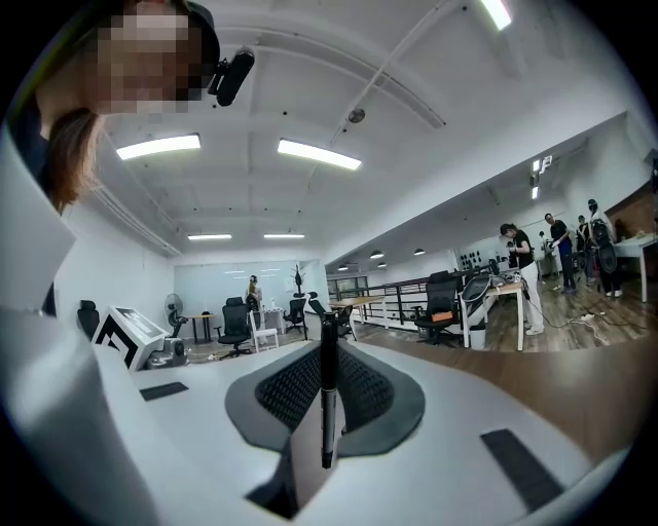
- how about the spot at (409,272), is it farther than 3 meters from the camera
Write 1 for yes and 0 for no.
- 1
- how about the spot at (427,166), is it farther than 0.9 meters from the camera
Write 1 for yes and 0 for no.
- 1
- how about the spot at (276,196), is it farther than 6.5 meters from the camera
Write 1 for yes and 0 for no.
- 0
